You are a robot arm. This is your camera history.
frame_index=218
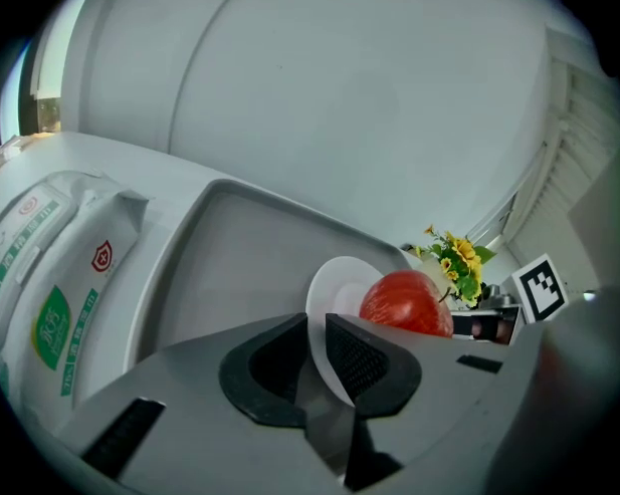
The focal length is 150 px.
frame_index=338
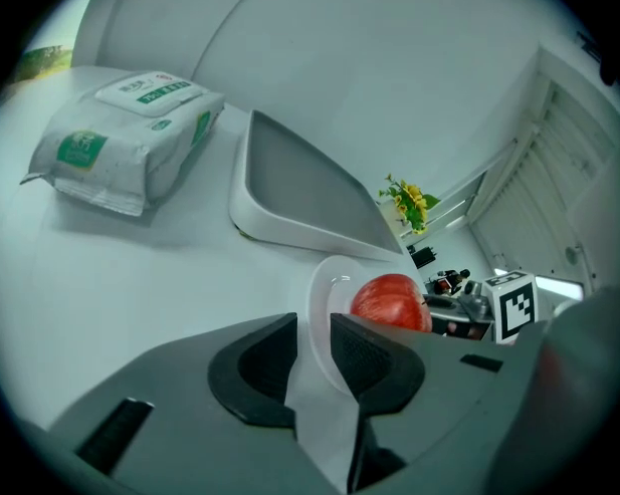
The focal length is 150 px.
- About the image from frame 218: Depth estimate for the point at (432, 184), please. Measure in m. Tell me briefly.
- The camera is 0.479 m from the point at (432, 184).
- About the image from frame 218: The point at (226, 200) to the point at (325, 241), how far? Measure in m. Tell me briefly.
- It comes to 0.134 m.
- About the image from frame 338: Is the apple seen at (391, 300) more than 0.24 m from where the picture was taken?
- Nope
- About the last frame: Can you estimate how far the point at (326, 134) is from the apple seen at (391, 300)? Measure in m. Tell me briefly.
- Around 0.574 m.
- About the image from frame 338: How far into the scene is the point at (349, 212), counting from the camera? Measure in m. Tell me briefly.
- 0.280 m from the camera.
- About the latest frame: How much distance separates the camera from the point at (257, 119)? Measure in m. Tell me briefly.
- 0.215 m.
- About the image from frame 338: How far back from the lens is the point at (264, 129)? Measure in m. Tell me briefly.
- Roughly 0.217 m.
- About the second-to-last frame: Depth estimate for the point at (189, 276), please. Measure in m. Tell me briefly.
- Looks like 0.092 m.
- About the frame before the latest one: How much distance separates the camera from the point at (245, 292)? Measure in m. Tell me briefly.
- Roughly 0.110 m.
